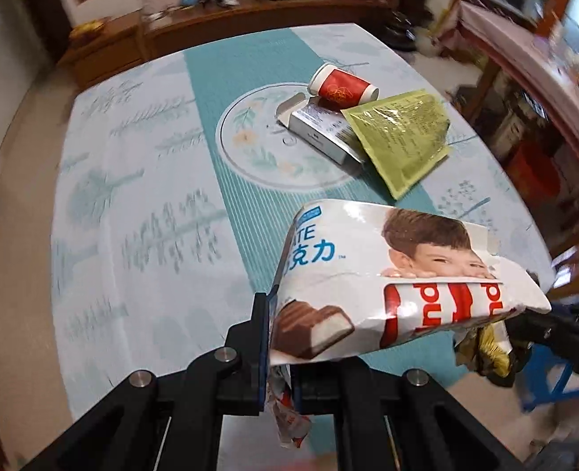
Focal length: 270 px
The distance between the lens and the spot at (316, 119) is 31.2 cm.
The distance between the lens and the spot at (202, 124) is 33.4 cm.
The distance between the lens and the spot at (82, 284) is 24.1 cm.
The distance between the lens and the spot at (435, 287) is 6.9 cm.
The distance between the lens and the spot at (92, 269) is 24.9 cm.
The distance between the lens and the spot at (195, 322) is 23.4 cm.
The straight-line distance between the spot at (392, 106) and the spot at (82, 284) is 42.1 cm.
